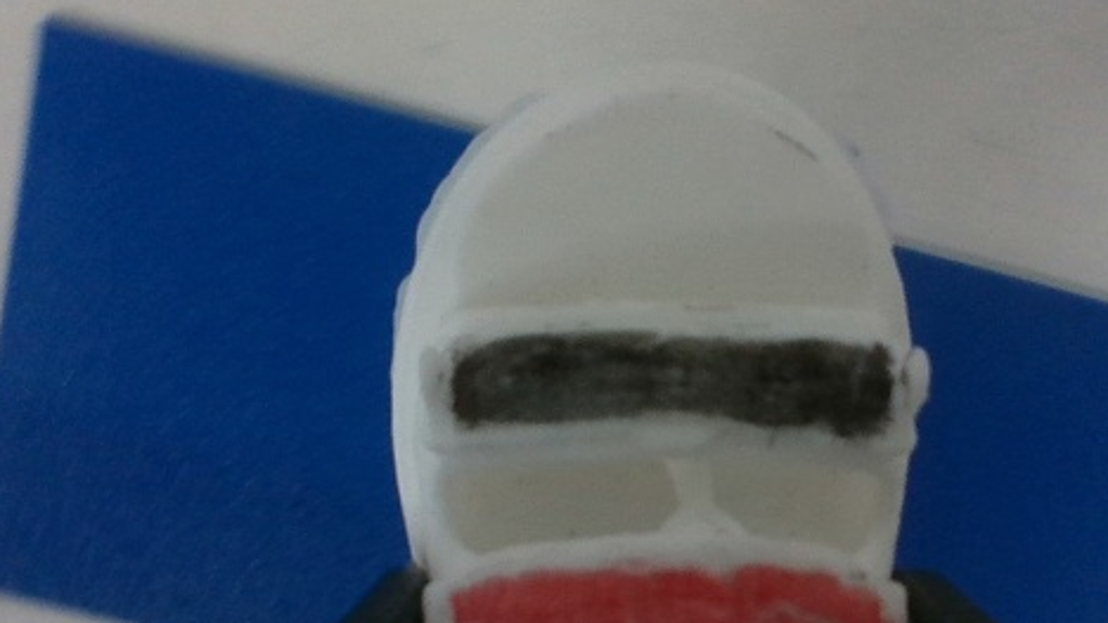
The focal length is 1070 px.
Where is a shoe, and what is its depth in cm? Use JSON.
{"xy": [649, 427], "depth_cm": 9.5}
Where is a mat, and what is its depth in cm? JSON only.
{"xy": [190, 358], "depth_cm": 17.6}
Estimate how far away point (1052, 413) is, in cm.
18.5
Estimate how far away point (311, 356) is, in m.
0.177
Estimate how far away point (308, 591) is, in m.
0.184
